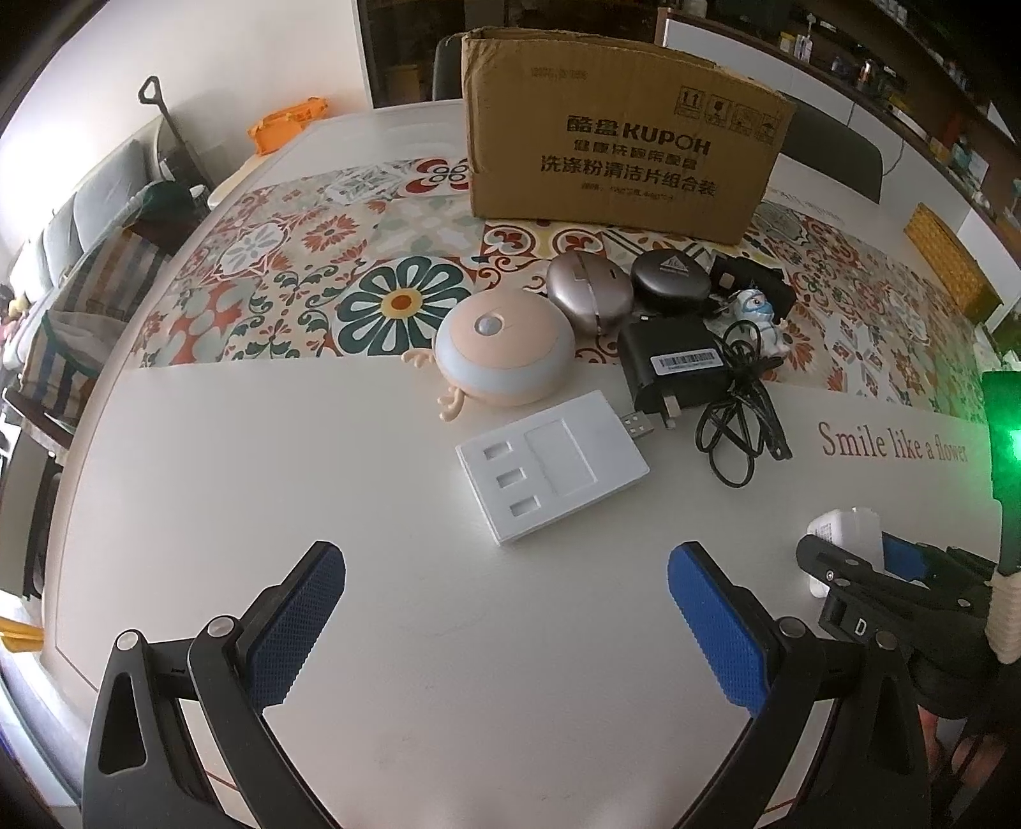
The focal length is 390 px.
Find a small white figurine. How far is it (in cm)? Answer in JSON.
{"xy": [763, 319], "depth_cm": 20.8}
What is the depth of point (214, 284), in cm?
26.5
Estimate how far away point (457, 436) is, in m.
0.19
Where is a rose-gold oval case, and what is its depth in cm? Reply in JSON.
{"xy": [588, 291], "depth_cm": 20.2}
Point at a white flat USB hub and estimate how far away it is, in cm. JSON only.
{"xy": [552, 466], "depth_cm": 16.8}
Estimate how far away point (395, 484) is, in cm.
18.2
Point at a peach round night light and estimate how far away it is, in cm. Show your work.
Position in the image: (505, 348)
Edge pixels: (443, 321), (567, 372)
Span in pixels = √((567 − 443)² + (372 − 321)²) = 134 px
True span ≈ 6.7 cm
Distance from the camera = focal length × true span ÷ span in pixels = 390 × 6.7 ÷ 134 = 19.5 cm
